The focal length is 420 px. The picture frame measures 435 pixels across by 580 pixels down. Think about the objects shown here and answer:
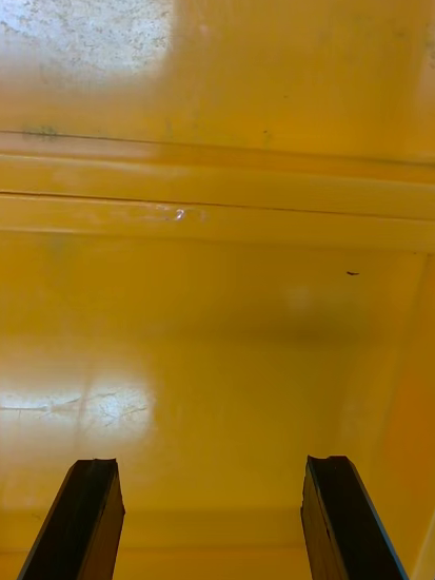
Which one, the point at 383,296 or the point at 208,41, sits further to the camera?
the point at 383,296

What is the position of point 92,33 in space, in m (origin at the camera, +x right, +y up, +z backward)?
(-0.062, 0.126, -0.196)

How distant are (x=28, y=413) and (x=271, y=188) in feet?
0.727

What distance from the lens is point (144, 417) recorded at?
285 millimetres

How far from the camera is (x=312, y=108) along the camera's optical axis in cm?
21.8

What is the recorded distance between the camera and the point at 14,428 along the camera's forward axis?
281mm

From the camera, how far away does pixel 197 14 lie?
7.76 inches

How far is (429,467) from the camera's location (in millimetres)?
256

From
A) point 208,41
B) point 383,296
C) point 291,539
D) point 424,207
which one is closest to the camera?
point 424,207

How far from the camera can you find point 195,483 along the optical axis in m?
0.312

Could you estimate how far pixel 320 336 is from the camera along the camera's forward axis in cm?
27.2

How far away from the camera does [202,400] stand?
284 mm

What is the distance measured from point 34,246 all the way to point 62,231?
7.8 centimetres

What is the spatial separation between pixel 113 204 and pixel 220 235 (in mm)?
46

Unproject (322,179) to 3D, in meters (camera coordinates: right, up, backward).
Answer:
(0.043, 0.045, -0.169)

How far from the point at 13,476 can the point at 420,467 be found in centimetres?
27.8

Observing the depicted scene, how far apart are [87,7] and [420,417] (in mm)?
298

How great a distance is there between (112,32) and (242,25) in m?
0.065

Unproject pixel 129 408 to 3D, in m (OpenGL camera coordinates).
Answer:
(-0.060, -0.080, -0.281)

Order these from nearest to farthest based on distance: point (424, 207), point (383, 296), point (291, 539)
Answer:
point (424, 207), point (383, 296), point (291, 539)

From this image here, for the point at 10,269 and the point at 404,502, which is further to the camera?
the point at 404,502

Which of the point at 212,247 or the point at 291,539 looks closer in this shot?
the point at 212,247

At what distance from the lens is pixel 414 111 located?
8.77 inches
